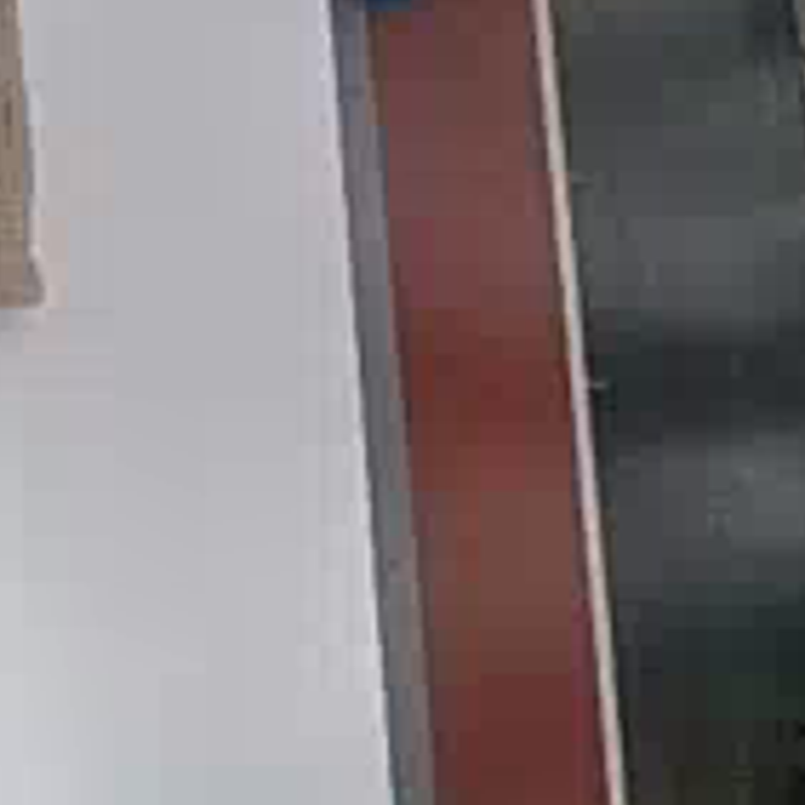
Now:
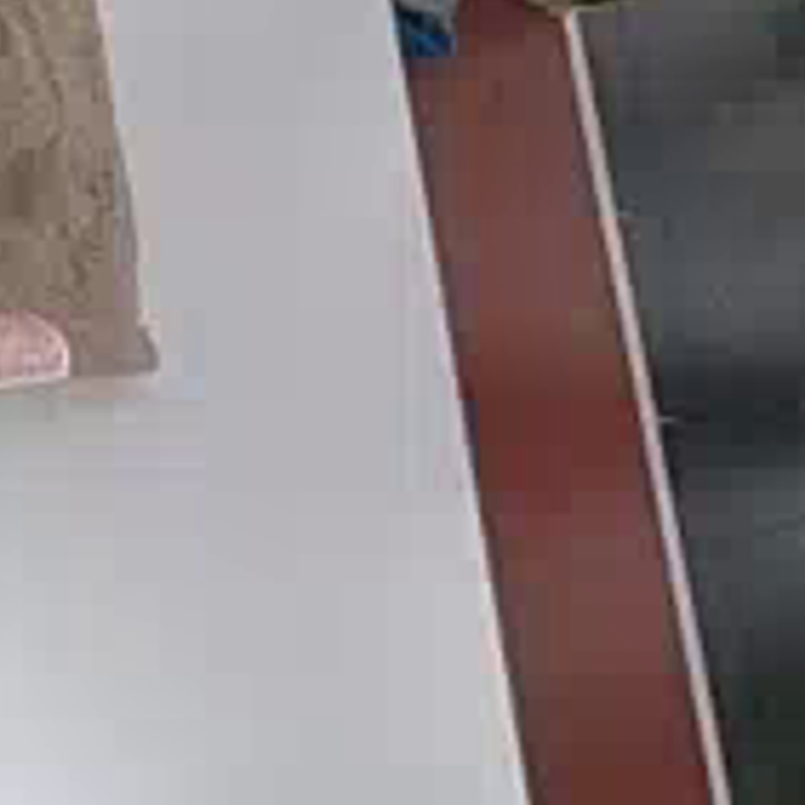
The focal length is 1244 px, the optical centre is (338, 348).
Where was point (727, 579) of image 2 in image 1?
[640, 544]
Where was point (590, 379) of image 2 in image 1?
[525, 338]
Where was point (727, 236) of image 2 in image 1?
[674, 208]
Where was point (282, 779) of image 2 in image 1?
[138, 712]
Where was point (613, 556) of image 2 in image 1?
[531, 513]
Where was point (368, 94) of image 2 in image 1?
[293, 43]
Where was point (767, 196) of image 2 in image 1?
[718, 172]
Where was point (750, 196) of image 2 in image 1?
[701, 170]
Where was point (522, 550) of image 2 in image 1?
[441, 501]
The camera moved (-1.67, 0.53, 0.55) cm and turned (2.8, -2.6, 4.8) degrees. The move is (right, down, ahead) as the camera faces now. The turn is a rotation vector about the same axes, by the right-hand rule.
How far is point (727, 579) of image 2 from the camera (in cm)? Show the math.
Same point in image 1: (640, 544)
Lens distortion: small
With the camera's turn undone = (640, 544) rotated by (-2.8, 2.6, -4.8) degrees = (722, 581)
Shift in x = 722 - 727 = -5 px, too small to triangulate
Estimated depth ~ 326.4 cm
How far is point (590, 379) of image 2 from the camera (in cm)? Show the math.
Same point in image 1: (525, 338)
Lens distortion: small
With the camera's turn undone = (525, 338) rotated by (-2.8, 2.6, -4.8) degrees = (584, 381)
Shift in x = 584 - 590 = -6 px, too small to triangulate
Estimated depth ~ 280.5 cm
